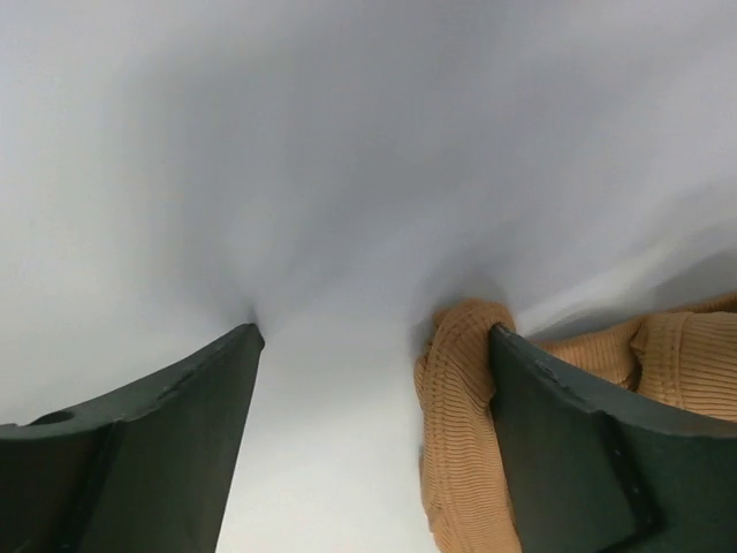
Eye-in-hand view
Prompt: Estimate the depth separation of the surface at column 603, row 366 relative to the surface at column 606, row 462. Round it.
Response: 8cm

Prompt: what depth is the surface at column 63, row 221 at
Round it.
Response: 13cm

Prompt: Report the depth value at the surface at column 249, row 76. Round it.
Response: 11cm

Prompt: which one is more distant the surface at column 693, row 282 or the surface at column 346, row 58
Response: the surface at column 693, row 282

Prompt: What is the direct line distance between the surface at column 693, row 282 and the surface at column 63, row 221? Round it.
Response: 20cm

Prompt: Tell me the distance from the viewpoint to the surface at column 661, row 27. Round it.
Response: 11cm

